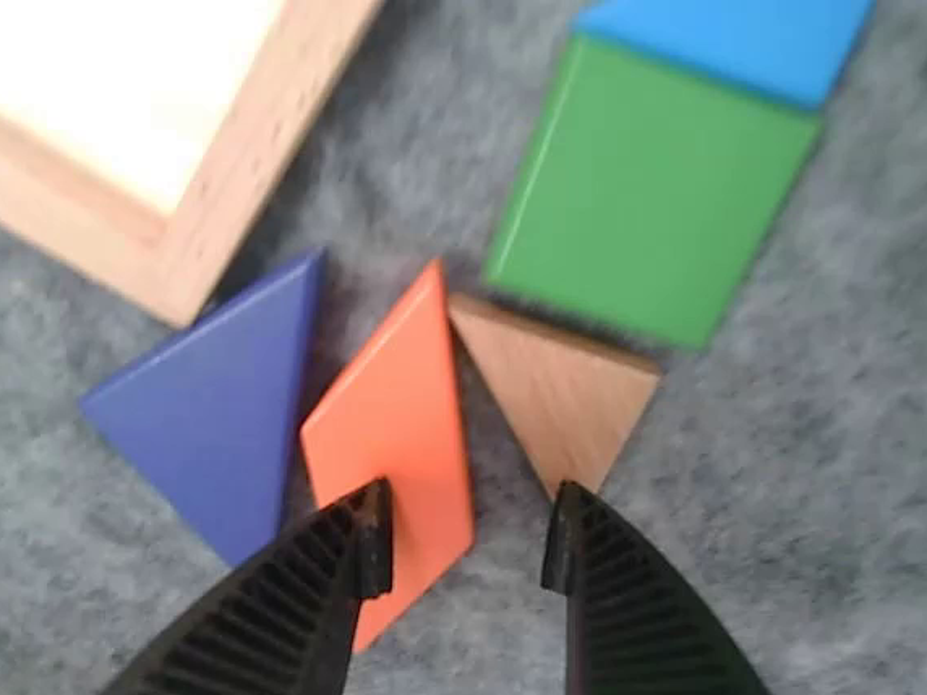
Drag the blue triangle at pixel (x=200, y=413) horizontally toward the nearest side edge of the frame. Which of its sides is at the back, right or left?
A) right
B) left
A

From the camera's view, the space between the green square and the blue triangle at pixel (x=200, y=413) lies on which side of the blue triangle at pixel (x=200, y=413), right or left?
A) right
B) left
A

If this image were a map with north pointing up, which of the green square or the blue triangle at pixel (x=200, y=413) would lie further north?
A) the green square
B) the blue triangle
A

